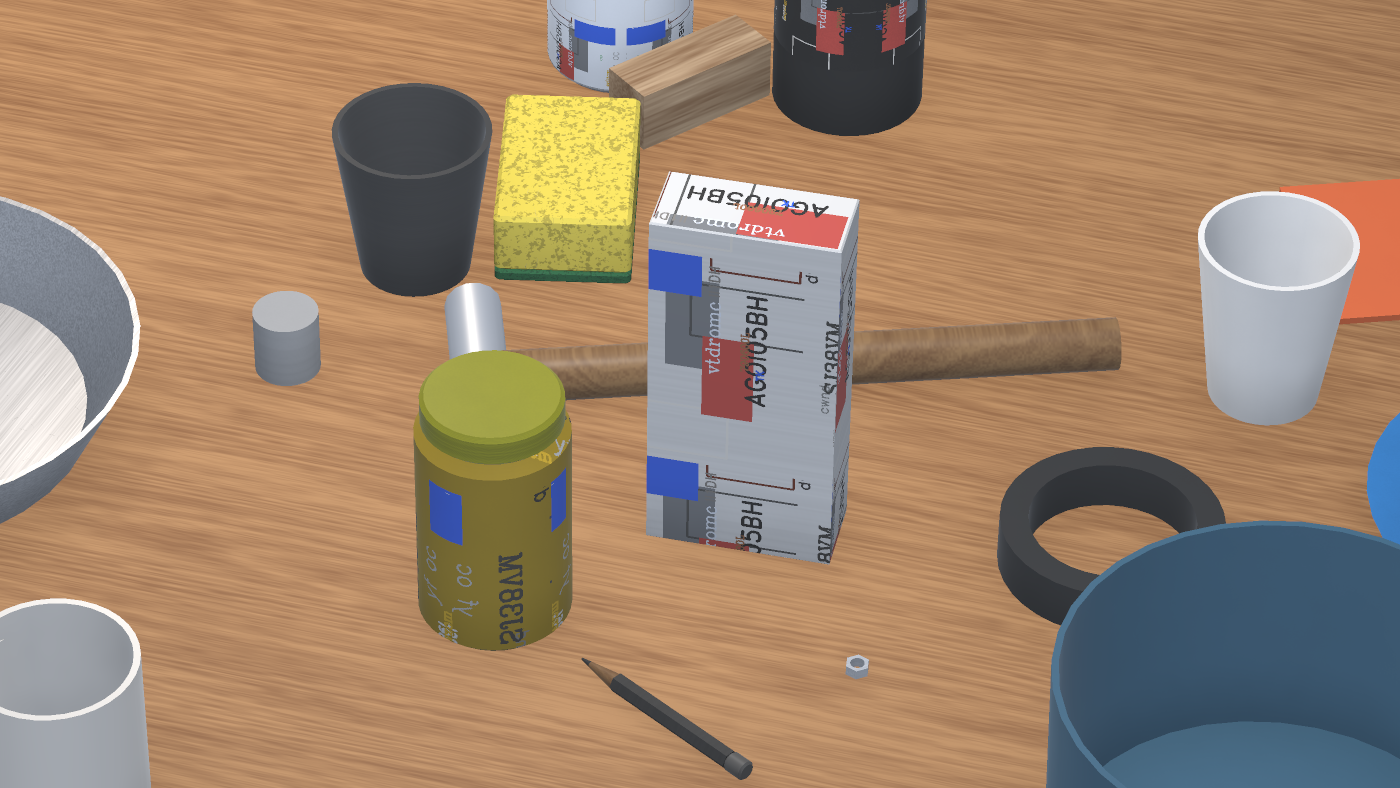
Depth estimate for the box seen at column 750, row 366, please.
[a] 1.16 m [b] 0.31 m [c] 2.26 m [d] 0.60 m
c
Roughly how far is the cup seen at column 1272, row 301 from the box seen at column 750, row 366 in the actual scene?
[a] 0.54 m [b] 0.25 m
b
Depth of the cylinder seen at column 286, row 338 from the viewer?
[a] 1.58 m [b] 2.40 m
b
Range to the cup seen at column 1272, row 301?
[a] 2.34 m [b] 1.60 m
a
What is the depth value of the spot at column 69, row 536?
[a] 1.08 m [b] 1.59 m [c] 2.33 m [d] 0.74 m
c
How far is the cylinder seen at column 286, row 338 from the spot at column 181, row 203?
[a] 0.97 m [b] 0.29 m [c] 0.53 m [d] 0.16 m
d
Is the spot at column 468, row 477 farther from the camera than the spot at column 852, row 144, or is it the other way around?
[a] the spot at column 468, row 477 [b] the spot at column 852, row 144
b
